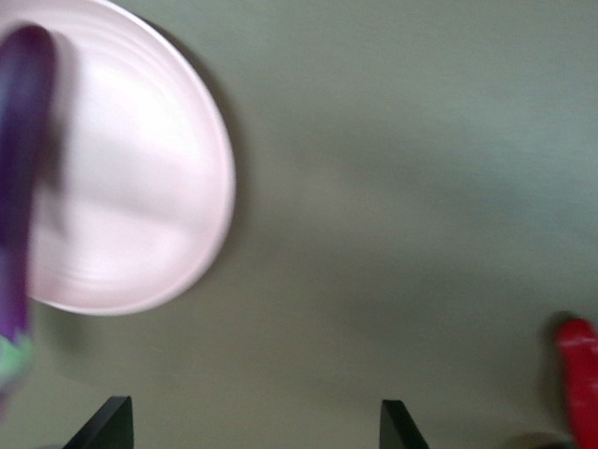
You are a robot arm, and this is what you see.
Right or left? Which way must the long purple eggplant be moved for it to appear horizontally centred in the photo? right
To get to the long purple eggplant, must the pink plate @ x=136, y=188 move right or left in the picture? left
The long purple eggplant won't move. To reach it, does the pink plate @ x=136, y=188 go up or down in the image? up
